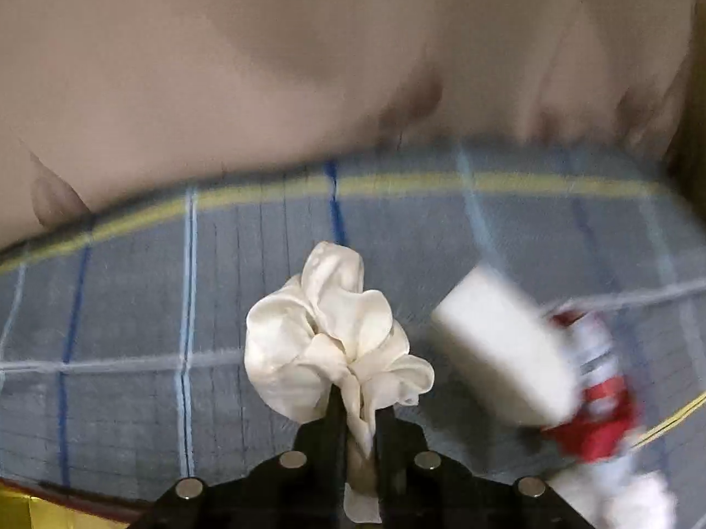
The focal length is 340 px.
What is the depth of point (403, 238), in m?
0.21
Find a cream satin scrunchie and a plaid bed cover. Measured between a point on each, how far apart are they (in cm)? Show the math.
Cream satin scrunchie: pixel (331, 342), depth ≈ 11.2 cm
Plaid bed cover: pixel (117, 319), depth ≈ 18.1 cm
Gap in the image plane ≈ 14.9 cm
Depth gap = 18.1 - 11.2 = 6.9 cm
Total distance = sqrt(gap in the image plane^2 + depth gap^2) = sqrt(14.9^2 + 6.9^2) = 16.4 cm
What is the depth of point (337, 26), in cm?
13.3
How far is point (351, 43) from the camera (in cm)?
14.6
